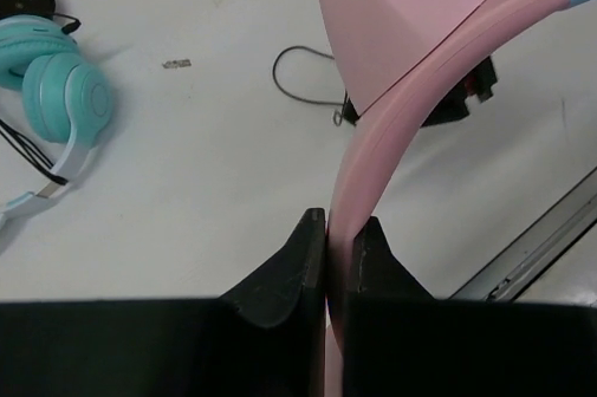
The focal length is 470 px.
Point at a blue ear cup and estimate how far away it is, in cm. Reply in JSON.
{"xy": [62, 84], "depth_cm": 42.3}
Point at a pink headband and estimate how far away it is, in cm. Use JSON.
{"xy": [414, 10], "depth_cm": 10.7}
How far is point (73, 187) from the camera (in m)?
0.46
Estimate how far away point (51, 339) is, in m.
0.03
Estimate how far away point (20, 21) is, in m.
0.44
